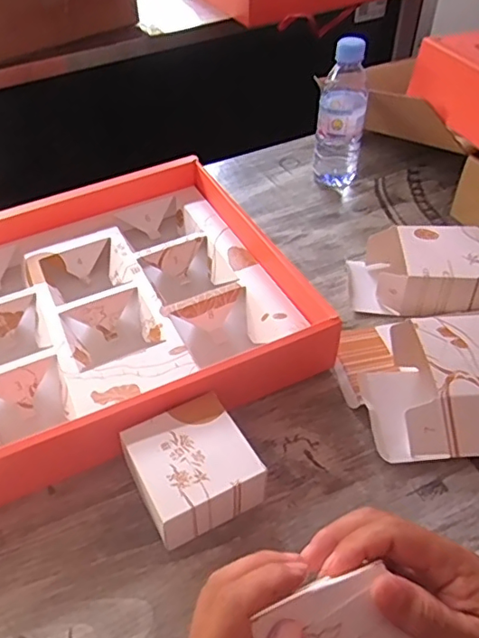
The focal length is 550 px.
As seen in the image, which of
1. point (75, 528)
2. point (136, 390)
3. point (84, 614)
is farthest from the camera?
point (136, 390)

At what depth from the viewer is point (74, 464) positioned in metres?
0.444

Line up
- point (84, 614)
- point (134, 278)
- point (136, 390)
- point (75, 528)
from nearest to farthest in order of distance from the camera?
1. point (84, 614)
2. point (75, 528)
3. point (136, 390)
4. point (134, 278)

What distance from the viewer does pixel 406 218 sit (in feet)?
2.345

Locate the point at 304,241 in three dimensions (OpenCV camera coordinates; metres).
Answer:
(0.078, -0.096, 0.689)

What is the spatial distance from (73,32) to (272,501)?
98.1 cm

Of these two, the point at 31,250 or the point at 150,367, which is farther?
the point at 31,250

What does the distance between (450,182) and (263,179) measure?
246mm

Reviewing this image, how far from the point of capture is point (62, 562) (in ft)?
1.376

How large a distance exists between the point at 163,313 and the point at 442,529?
1.002 feet

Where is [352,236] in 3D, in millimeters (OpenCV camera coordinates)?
(138, -102, 692)

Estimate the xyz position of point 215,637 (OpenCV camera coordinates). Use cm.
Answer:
(-1.3, 16.2, 28.2)

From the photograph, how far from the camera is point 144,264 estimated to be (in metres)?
0.612

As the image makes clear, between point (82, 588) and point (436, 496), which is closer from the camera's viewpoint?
point (82, 588)

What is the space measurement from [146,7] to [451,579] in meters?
2.097

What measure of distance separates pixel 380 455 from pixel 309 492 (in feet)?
0.223

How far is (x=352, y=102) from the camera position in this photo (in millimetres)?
717

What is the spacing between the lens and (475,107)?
589mm

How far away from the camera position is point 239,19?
101.0 centimetres

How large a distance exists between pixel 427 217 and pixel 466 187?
0.058 meters

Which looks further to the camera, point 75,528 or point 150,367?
point 150,367

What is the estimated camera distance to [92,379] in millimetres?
492

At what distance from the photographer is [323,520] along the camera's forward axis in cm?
44.3
